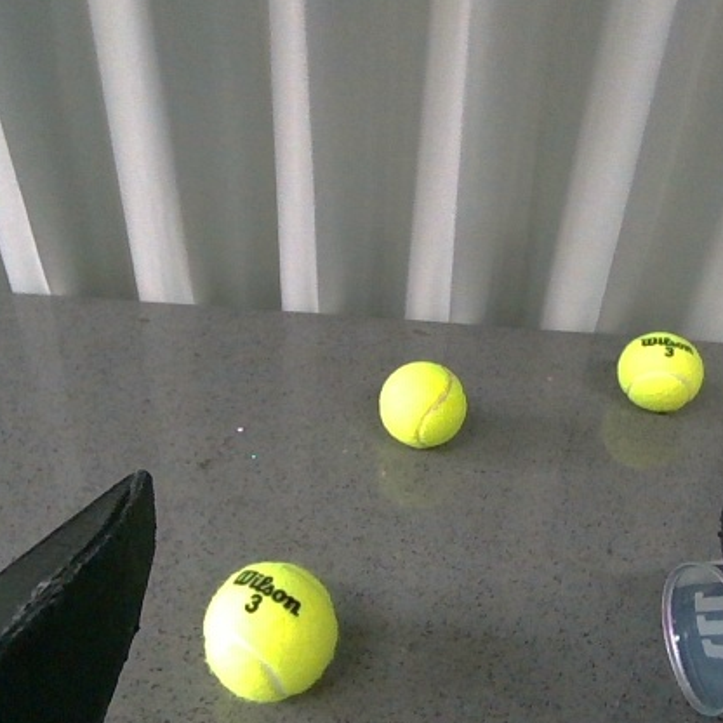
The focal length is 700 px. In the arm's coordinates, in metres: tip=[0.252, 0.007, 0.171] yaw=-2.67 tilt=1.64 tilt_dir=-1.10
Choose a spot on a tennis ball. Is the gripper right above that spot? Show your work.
Tennis ball: at (271, 631)
Spot straight below the gripper: below the image
Error right in the image ≈ -0.049 m
Error up in the image ≈ 0.156 m
Image right, in the arm's axes = (cos(yaw), sin(yaw)) = (cos(-2.67), sin(-2.67)) = (-0.891, -0.454)
Image up, in the arm's axes = (-sin(yaw), cos(yaw)) = (0.454, -0.891)
Move = error right × image right + error up × image up = -0.049 × (-0.891, -0.454) + 0.156 × (0.454, -0.891) = (0.114, -0.117) m
New position = tip + move = (0.252, 0.007) + (0.114, -0.117) = (0.366, -0.110) m
Length of the move = √(0.114² + (-0.117)²) = 0.163 m
Lined up (within 0.02 m)? 0.163 ≥ 0.02, so no
